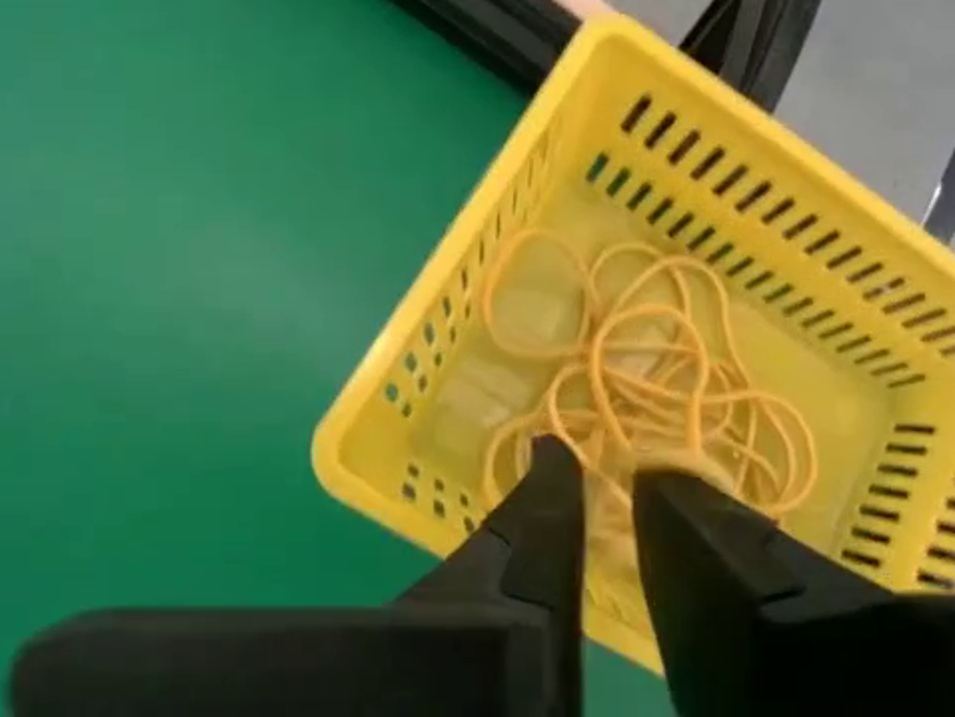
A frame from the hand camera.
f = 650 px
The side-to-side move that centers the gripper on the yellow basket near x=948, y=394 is 10.3 cm to the right.
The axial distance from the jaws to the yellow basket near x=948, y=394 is 7.3 cm.
